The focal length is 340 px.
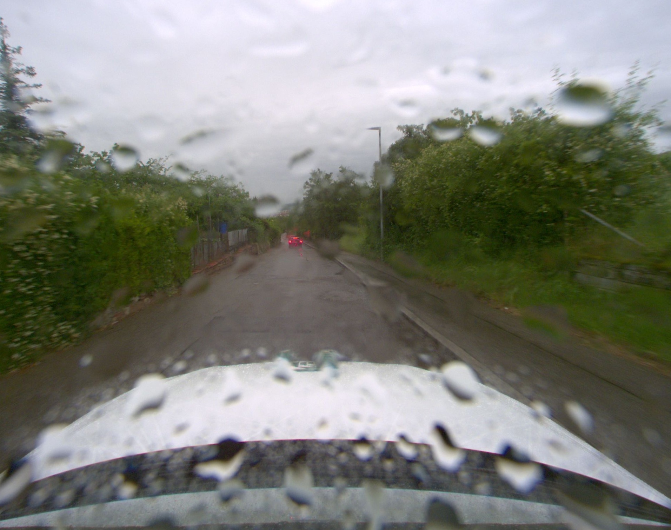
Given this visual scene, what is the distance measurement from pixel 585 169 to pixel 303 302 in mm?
5860

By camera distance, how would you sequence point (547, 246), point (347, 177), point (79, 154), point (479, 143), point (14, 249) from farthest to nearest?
point (347, 177)
point (79, 154)
point (479, 143)
point (547, 246)
point (14, 249)

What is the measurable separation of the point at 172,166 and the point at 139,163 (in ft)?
10.2

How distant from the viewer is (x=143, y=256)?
7.11m

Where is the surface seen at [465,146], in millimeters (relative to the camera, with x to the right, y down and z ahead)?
(3078, -2855, 8337)

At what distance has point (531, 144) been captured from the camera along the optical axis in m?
6.18

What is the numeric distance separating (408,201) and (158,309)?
332 inches

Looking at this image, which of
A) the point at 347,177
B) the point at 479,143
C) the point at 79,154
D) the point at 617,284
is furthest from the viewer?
the point at 347,177

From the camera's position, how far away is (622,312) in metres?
4.52

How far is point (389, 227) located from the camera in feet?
52.7

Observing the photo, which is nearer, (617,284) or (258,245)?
(617,284)

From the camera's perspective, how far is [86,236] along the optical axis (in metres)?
4.83

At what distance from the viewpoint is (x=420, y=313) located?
6213 mm

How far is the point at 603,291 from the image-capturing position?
5.20 m

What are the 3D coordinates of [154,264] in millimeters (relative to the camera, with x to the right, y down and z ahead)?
(-4279, -5, 7625)

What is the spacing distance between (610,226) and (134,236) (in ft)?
28.3

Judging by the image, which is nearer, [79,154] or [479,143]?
[479,143]

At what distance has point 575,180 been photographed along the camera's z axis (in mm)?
5948

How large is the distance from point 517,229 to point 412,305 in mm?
2767

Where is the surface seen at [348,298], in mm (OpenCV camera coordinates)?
(266, 774, 8433)

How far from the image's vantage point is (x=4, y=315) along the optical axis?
3.73 m

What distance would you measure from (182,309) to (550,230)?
7.20 metres

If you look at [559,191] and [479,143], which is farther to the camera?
[479,143]
